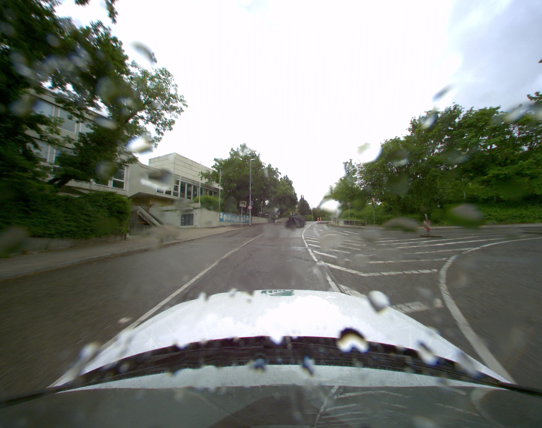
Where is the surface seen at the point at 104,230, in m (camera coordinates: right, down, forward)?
(-8.79, 0.92, 10.48)

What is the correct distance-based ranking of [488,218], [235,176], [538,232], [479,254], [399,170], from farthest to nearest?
[235,176] → [399,170] → [488,218] → [538,232] → [479,254]

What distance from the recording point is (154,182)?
102 feet

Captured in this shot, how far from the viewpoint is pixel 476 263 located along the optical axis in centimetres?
573

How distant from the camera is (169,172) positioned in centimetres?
4102

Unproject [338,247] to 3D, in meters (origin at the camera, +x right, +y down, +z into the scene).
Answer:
(2.90, 1.55, 9.25)

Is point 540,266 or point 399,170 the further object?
point 399,170

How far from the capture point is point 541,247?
24.1 ft

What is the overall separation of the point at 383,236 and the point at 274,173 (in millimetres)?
26810

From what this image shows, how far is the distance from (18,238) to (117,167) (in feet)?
21.0

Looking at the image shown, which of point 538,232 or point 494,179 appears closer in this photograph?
point 538,232

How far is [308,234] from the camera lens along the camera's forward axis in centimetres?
1600

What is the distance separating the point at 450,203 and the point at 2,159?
32.6m

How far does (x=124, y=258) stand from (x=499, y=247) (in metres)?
14.1

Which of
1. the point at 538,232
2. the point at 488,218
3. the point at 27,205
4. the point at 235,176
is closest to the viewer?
the point at 27,205

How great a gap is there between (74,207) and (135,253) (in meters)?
4.03

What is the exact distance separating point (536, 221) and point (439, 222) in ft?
21.9

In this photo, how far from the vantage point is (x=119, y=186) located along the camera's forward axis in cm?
2286

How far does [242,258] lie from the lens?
7.29 m

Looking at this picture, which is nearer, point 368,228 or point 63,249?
point 63,249

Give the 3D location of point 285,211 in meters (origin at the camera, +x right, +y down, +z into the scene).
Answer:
(3.72, -0.57, 68.98)

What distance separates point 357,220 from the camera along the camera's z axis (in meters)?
30.0

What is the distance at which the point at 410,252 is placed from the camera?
7553 mm
